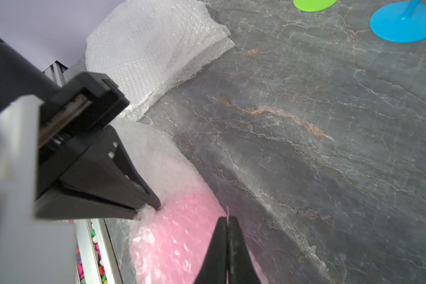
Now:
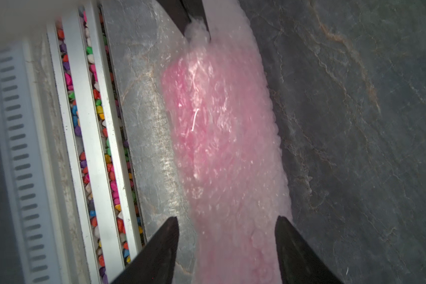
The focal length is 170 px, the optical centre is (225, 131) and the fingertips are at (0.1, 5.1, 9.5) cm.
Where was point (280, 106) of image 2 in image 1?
[245, 190]
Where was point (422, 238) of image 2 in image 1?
out of view
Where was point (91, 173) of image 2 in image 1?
out of view
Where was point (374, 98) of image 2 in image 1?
[319, 133]
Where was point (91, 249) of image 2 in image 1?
out of view
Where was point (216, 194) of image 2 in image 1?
out of view
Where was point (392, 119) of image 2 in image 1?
[349, 138]
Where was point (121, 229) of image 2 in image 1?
out of view
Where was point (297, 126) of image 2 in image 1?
[269, 199]
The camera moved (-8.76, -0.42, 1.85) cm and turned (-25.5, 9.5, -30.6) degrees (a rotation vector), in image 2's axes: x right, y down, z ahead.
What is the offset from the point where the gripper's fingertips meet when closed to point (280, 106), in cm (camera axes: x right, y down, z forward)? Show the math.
In image 1: (245, 190)
Lens distortion: small
Without the rotation = (245, 190) rotated by (25.5, -9.5, 30.6) degrees = (206, 110)
Parallax in x = 206 - 280 = -74 px
Pixels from centre = 206 - 225 = -19 px
Depth = (focal length · move right - pixels from centre · move ahead) / parallax = (170 · (-8.76) - (-19) · 1.85) / (-74) = (-1489.2 - (-35.15)) / (-74) = -1454.05 / (-74) = 19.6 cm
Right of the camera ≈ 6.3 cm
Down from the camera ≈ -2.6 cm
Offset = (right, down, depth) - fingertips = (6.3, -2.6, 19.6) - (0.1, 5.1, 9.5) = (6.2, -7.7, 10.1) cm
If I closed now, would that point be between the fingertips? no
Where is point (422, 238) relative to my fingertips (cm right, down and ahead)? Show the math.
In image 1: out of view, so can't triangulate
Estimated depth ≈ 20.0 cm
Right of the camera ≈ 23.2 cm
Down from the camera ≈ 11.8 cm
Offset = (right, down, depth) - fingertips = (23.2, 11.8, 20.0) - (0.1, 5.1, 9.5) = (23.1, 6.7, 10.5) cm
If I closed now, would that point be between the fingertips? no
